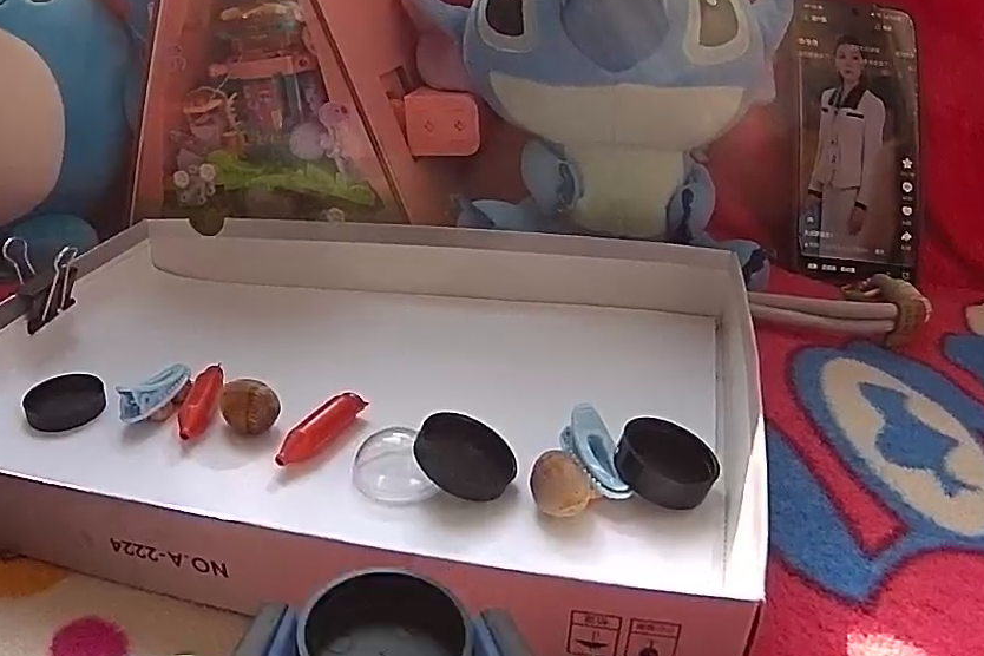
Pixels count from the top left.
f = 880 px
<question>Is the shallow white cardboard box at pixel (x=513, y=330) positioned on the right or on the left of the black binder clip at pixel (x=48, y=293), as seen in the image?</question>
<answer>right</answer>
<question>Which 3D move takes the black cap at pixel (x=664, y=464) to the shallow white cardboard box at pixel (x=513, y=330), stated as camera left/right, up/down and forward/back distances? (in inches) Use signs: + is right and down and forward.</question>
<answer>[-1.2, -2.0, 4.5]</answer>
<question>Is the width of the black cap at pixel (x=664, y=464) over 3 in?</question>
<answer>no</answer>
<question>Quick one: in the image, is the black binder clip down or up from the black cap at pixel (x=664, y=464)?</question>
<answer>up</answer>
